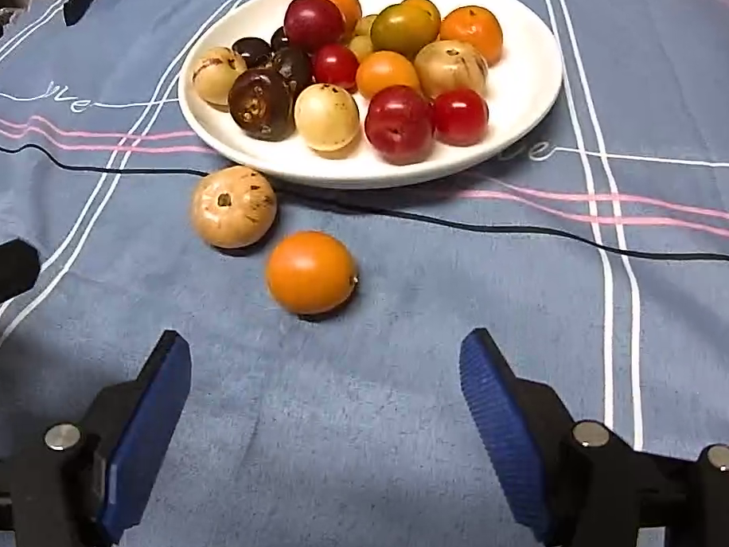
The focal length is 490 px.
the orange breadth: 4 cm
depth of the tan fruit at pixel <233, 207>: 24 cm
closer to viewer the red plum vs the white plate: the red plum
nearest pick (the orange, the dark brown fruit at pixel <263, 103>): the orange
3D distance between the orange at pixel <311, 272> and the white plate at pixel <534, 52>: 22 cm
